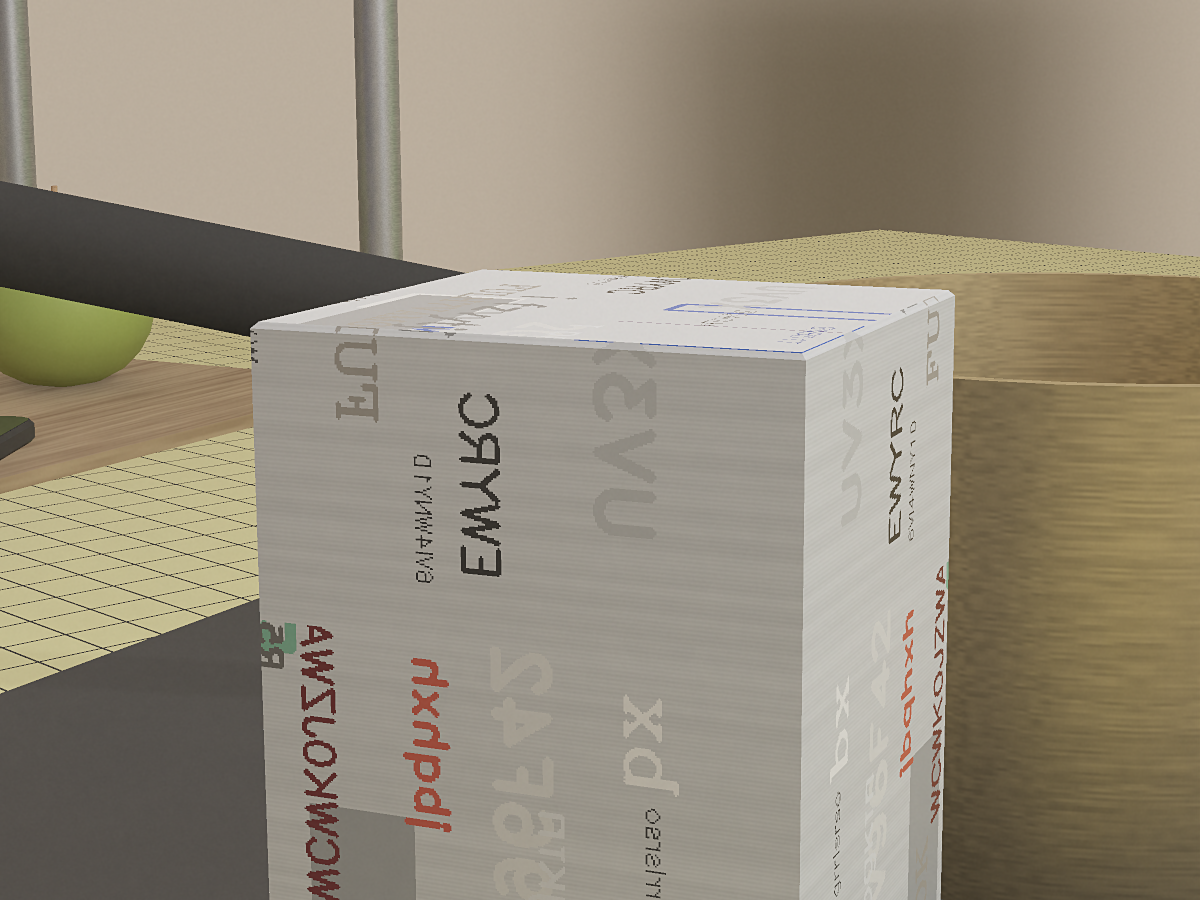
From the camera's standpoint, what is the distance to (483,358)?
278 millimetres

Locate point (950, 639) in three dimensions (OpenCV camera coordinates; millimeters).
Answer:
(61, 33, 403)

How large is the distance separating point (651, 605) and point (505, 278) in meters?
0.078

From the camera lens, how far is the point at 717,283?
1.077 feet

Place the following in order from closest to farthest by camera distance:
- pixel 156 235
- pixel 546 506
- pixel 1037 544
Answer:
1. pixel 546 506
2. pixel 1037 544
3. pixel 156 235

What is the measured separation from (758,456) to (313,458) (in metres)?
0.059

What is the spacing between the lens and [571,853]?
28.5cm

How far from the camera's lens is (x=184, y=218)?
1.588ft

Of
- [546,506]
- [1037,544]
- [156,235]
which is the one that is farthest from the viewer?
[156,235]

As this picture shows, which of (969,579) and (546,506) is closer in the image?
(546,506)

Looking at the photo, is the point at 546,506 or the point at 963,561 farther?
the point at 963,561

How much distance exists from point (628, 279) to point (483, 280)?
2.1 cm

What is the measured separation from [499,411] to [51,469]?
21.29 inches

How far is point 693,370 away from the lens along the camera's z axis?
267mm

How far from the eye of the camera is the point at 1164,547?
0.389m

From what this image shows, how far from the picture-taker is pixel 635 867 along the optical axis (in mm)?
282

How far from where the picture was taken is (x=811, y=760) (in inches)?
10.79

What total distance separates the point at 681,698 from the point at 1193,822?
15.9 centimetres

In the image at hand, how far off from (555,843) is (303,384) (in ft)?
0.214

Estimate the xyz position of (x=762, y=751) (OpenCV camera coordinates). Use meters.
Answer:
(0.019, 0.036, 0.272)

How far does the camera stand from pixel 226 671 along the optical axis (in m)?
0.559

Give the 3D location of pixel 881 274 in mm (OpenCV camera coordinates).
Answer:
(169, -106, 1388)

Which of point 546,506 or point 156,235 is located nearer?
point 546,506
